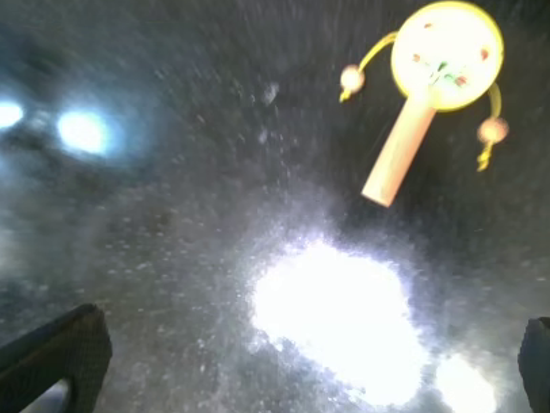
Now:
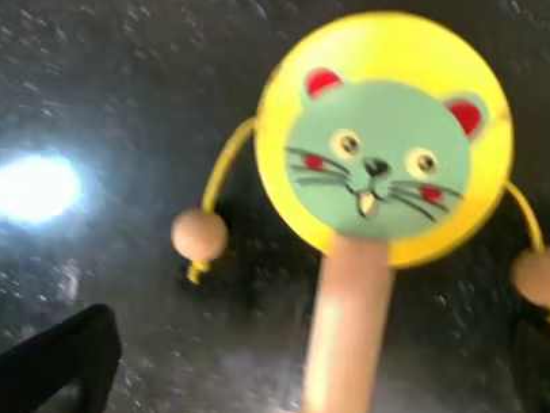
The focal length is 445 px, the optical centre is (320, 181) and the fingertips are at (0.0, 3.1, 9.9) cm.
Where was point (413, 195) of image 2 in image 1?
[454, 79]
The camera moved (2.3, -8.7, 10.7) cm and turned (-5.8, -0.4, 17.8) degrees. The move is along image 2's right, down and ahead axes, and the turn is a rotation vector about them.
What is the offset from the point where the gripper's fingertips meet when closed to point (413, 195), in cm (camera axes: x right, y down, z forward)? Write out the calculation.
Match in image 1: (454, 79)
Lens distortion: small
Without the rotation = (454, 79) rotated by (5.8, 0.4, -17.8) degrees = (416, -8)
Disparity in y = -8 - 195 = -203 px
Pixels from centre = -8 - 181 = -189 px
Depth = (focal length * move down - pixels from centre * move ahead) / disparity = (445 * (-8.7) - (-189) * 10.7) / (-203) = (-3871.5 - (-2022.3)) / (-203) = -1849.2 / (-203) = 9.1 cm
Right of the camera = (x - centre x) * depth / focal length = (413 - 320) * 9.1 / 445 = 1.9 cm
Down from the camera = (y - centre y) * depth / focal length = (195 - 181) * 9.1 / 445 = 0.3 cm
From the fingertips = (right, down, depth) - fingertips = (1.9, 0.3, 9.1) - (0.0, 3.1, 9.9) = (1.9, -2.8, -0.8) cm
If I closed now, would that point be between the fingertips? no
